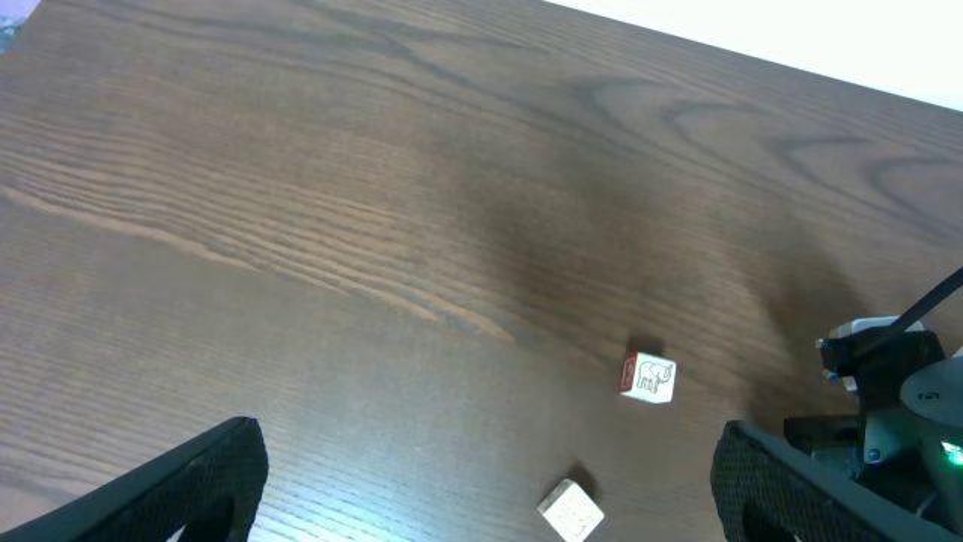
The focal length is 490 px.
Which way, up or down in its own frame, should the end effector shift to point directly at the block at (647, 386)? down
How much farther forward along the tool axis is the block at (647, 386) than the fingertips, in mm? 214 millimeters
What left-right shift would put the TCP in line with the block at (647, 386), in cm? 12.0 centimeters to the right
